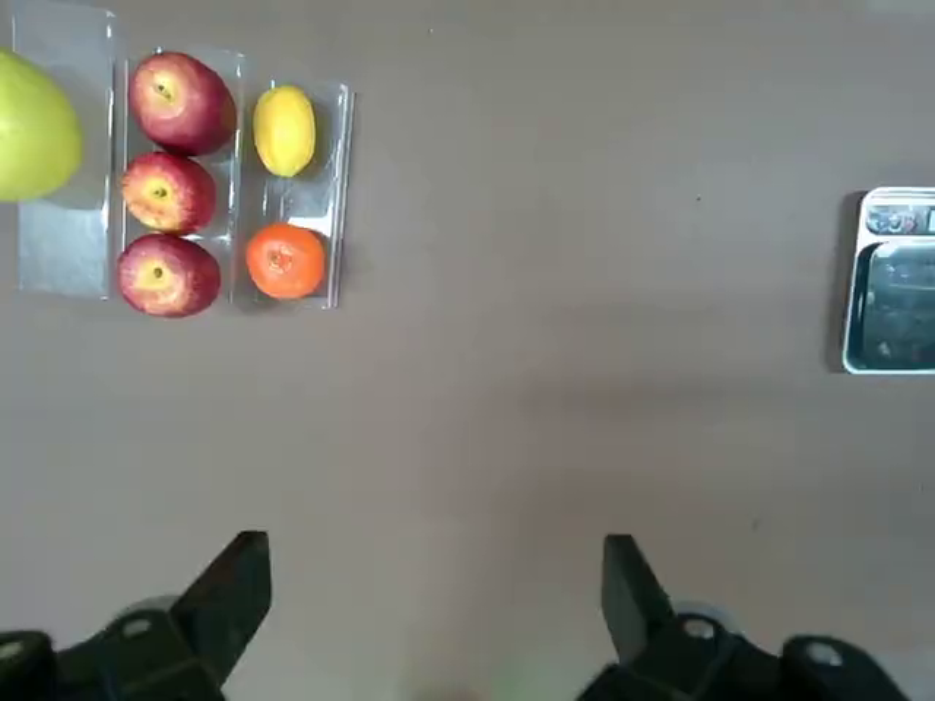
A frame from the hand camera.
Prompt: How far should the end effector advance along its axis to be level with the larger yellow-green fruit at (x=40, y=130) (cm)?
Response: Around 27.2 centimetres forward.

Prompt: Compute the lateral displacement of the larger yellow-green fruit at (x=40, y=130) from the center of the fingertips. Report lengths in cm.
Response: Around 30.8 centimetres left.

Prompt: Point the gripper at the larger yellow-green fruit at (x=40, y=130): going by the camera picture, up or down?
Response: That's a move up.

